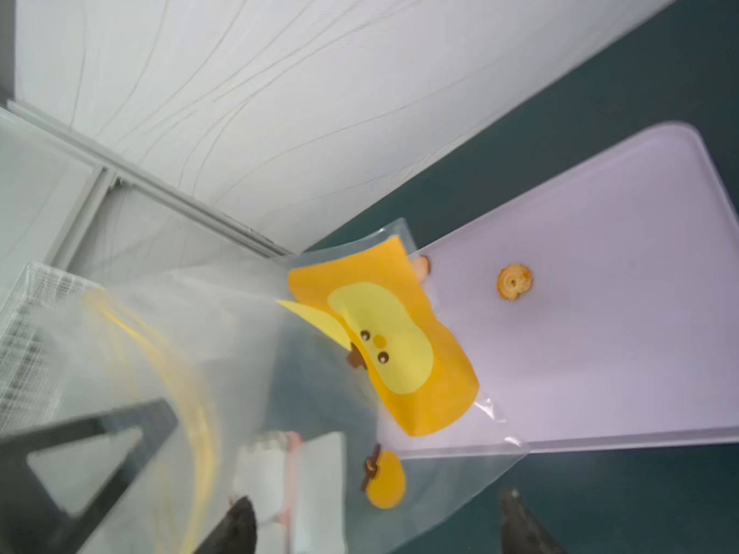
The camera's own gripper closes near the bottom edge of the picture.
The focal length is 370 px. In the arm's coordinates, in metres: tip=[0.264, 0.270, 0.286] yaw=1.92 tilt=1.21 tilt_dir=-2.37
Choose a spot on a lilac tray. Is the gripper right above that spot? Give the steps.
Lilac tray: pixel (641, 351)
Where the gripper would land: (674, 546)
Gap right in the image ≈ 0.024 m, ignoring height (the point only appears left of the landing spot because of the viewpoint)
Gap up in the image ≈ 0.128 m
Image right, in the arm's axes = (cos(yaw), sin(yaw)) = (cos(1.92), sin(1.92)) = (-0.342, 0.940)
Image up, in the arm's axes = (-sin(yaw), cos(yaw)) = (-0.940, -0.342)
Move = gap right * image right + gap up * image up = 0.024 * (-0.342, 0.940) + 0.128 * (-0.940, -0.342) = (-0.129, -0.021) m
New position = tip + move = (0.264, 0.270) + (-0.129, -0.021) = (0.135, 0.249) m
Distance to move = sqrt((-0.129)^2 + (-0.021)^2) = 0.131 m
Lined up (within 0.02 m)? 0.131 >= 0.02, so no
